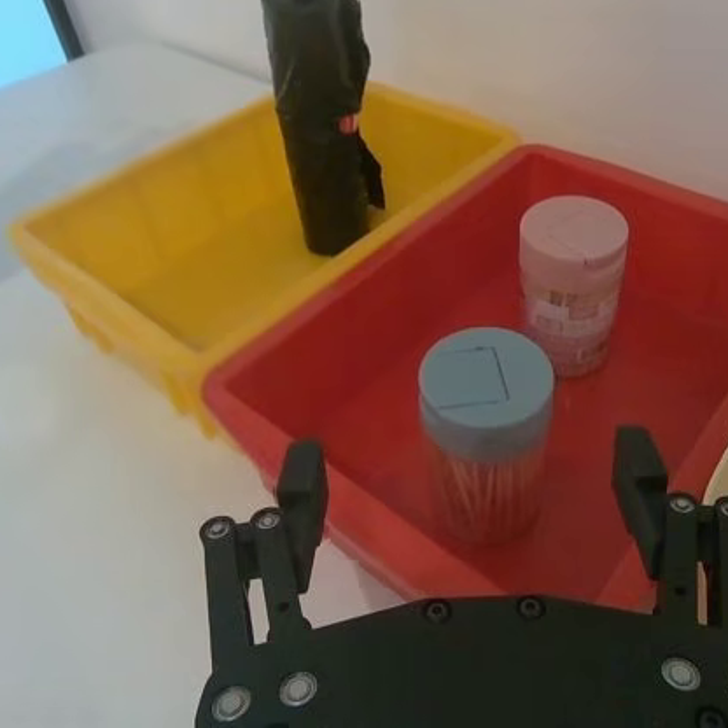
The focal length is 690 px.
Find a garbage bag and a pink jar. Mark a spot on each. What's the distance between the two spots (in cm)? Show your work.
Garbage bag: pixel (312, 18), depth ≈ 33.0 cm
Pink jar: pixel (573, 237), depth ≈ 30.6 cm
Difference in the image plane ≈ 16.2 cm
Depth difference = 33.0 − 30.6 = 2.4 cm
Distance = √(difference in the image plane² + depth difference²) = √(16.2² + 2.4²) = 16.4 cm
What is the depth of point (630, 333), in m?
0.370
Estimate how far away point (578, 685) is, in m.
0.100
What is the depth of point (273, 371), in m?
0.289
